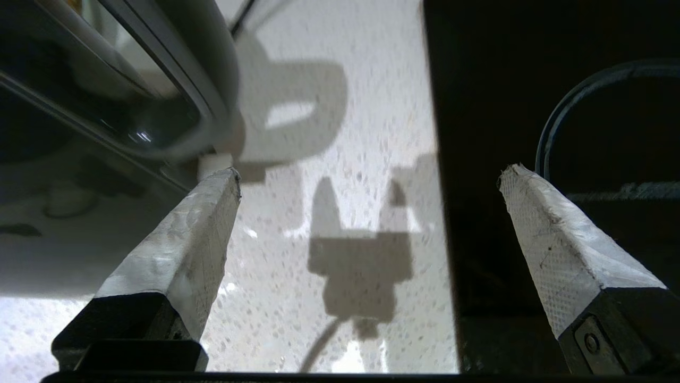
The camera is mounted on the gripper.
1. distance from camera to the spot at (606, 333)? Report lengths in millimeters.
About 70 mm
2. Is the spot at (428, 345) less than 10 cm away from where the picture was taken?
No
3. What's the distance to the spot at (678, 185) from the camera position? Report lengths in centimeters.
About 22.8 cm
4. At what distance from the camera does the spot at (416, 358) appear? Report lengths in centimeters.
About 21.1 cm
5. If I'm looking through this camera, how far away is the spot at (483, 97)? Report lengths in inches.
About 10.0 in
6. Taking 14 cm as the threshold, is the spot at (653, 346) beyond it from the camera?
No
